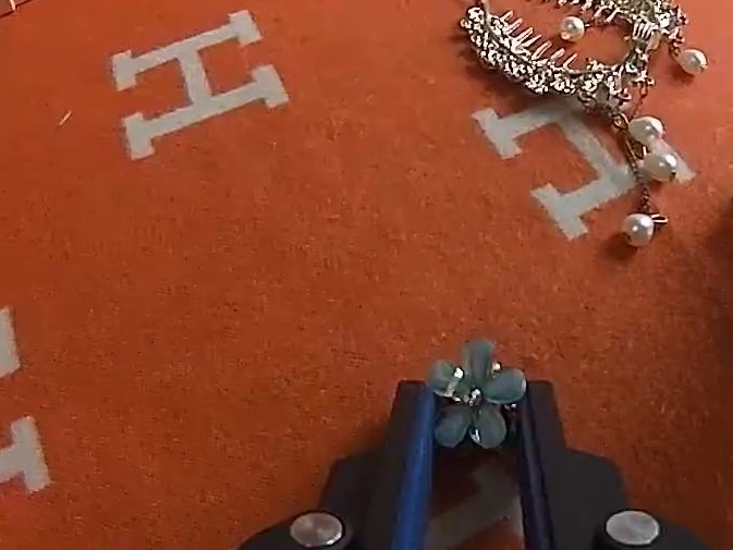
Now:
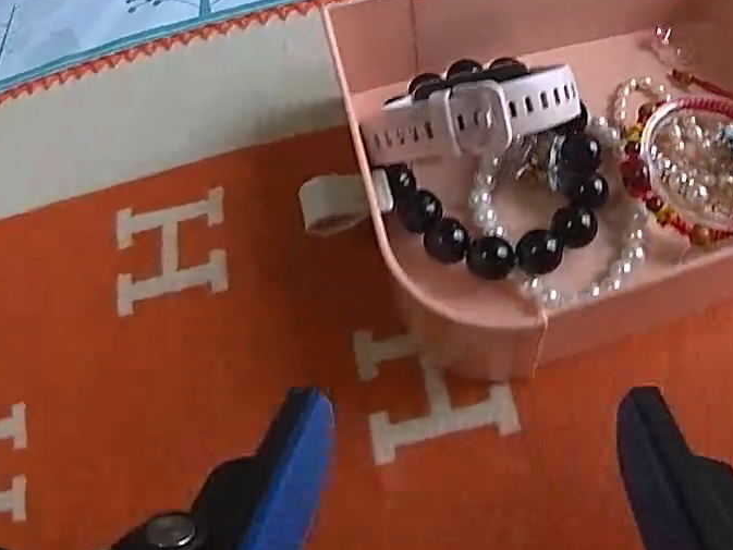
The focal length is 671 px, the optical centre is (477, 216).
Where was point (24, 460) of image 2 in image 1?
out of view
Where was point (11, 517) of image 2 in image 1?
out of view
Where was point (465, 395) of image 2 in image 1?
out of view
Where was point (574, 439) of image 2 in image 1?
[32, 41]
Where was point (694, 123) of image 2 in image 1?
out of view
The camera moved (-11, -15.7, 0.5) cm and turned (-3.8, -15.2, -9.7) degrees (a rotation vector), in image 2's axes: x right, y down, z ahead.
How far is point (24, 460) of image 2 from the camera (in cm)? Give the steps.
In image 1: out of view, so can't triangulate
Estimated depth ≈ 18.6 cm
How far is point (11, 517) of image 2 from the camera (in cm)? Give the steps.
In image 1: out of view, so can't triangulate
Estimated depth ≈ 17.5 cm
